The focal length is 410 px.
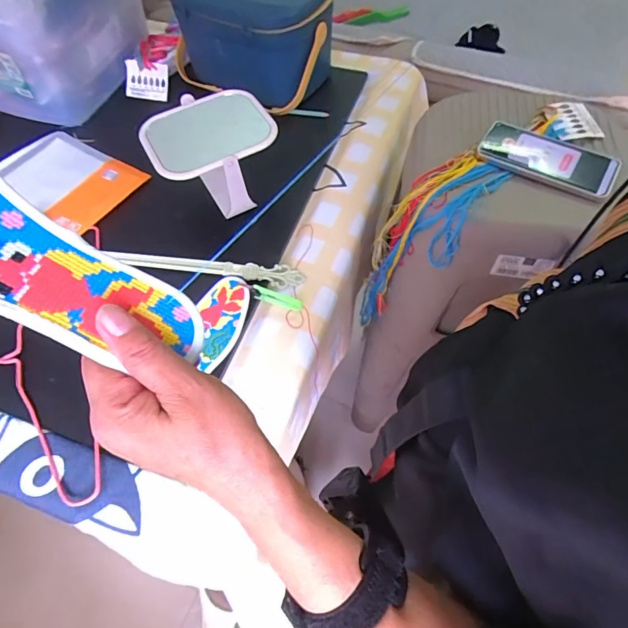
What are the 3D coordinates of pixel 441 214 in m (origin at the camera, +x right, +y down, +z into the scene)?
(0.158, -0.124, 0.514)

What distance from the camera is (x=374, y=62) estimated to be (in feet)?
2.835

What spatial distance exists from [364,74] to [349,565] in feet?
2.895

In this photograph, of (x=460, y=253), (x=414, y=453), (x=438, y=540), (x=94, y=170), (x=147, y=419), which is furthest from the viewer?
(x=94, y=170)

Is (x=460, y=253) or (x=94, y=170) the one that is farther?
(x=94, y=170)

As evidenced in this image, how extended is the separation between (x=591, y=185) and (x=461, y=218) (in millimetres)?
169

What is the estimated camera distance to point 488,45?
1.342 metres

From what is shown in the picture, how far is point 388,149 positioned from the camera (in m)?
0.729

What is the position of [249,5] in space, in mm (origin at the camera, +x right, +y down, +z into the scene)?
(-99, -474, 637)

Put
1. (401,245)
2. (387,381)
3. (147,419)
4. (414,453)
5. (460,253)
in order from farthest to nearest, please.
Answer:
(387,381)
(401,245)
(460,253)
(414,453)
(147,419)

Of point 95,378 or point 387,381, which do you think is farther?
point 387,381

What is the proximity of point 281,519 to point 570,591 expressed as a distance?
0.124 metres

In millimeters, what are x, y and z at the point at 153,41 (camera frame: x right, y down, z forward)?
(-303, -513, 782)

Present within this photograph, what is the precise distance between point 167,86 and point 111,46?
0.114m

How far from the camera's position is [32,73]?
654mm

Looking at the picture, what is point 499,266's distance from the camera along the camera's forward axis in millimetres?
531

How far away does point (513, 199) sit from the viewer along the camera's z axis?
51.8 centimetres

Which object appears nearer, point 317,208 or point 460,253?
point 460,253

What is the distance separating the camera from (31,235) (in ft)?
0.675

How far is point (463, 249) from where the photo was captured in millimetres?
522

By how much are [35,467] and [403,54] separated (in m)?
1.433

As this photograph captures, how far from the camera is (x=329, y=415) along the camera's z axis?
1.261 m

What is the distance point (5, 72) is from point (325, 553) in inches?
33.23
